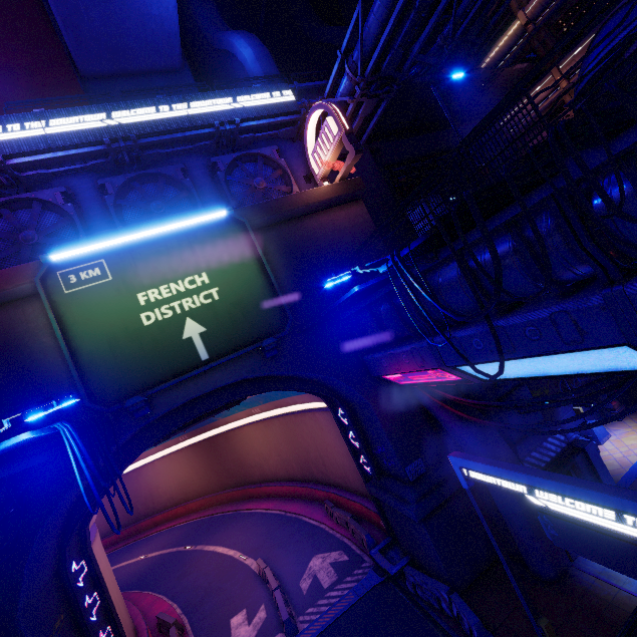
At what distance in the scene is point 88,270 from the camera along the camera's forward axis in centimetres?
1151

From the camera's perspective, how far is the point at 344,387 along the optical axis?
14.8 meters

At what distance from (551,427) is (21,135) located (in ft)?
84.5

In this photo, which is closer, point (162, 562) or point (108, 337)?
point (108, 337)

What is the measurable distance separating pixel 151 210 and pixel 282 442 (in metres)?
22.6

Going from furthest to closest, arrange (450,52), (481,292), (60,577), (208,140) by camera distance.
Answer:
1. (450,52)
2. (208,140)
3. (60,577)
4. (481,292)

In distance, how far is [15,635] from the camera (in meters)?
9.33

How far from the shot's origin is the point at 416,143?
24557 mm

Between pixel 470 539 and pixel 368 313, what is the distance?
427 inches

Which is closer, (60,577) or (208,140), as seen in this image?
(60,577)

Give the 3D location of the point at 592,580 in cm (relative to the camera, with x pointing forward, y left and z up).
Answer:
(1144, -973, -931)

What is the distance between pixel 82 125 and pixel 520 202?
1761cm

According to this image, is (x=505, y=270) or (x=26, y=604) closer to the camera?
(x=505, y=270)

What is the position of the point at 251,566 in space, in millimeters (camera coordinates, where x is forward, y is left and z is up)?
(22578, 4727, -17420)

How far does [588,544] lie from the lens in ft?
20.3

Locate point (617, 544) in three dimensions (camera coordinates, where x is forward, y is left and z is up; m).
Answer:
(5.65, -5.25, -3.97)

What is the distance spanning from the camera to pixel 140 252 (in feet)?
40.0

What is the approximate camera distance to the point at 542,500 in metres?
6.84

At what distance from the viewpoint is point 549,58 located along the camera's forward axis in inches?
199

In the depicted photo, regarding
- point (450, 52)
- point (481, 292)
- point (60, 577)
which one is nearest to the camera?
point (481, 292)

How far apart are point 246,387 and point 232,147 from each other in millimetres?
13187

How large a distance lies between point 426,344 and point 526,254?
445cm

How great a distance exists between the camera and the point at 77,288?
11.3 metres
